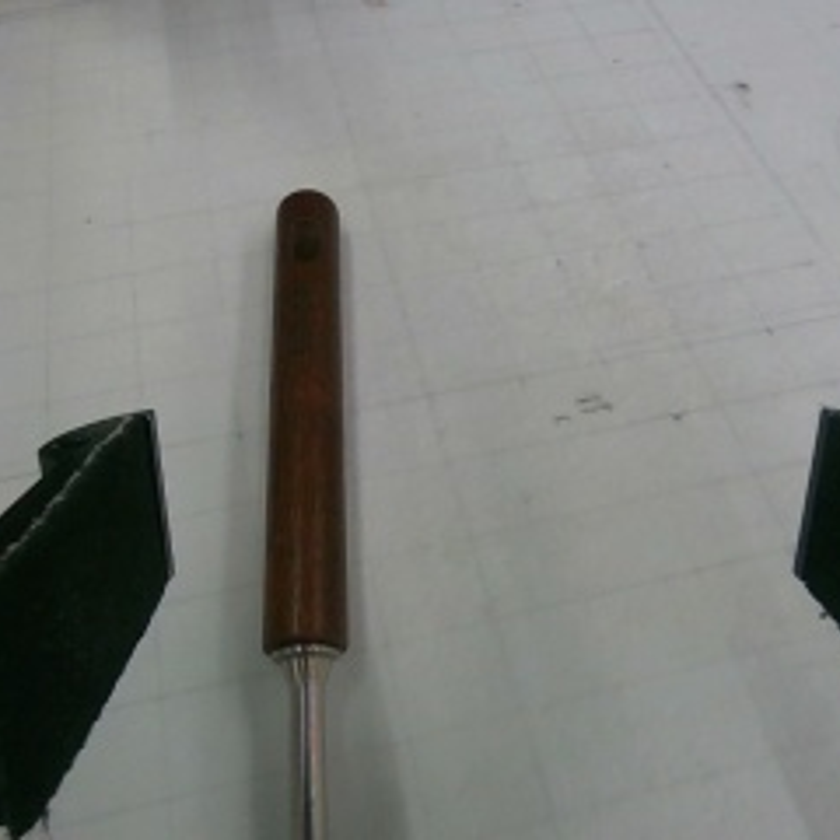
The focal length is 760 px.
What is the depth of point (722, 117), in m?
0.252
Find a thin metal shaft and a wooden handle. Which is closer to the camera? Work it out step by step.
Thin metal shaft: pixel (306, 659), depth ≈ 14.8 cm
Wooden handle: pixel (306, 474), depth ≈ 16.8 cm
Depths: 14.8 < 16.8
Closer to the camera: thin metal shaft
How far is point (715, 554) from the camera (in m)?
0.170
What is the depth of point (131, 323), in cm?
20.7
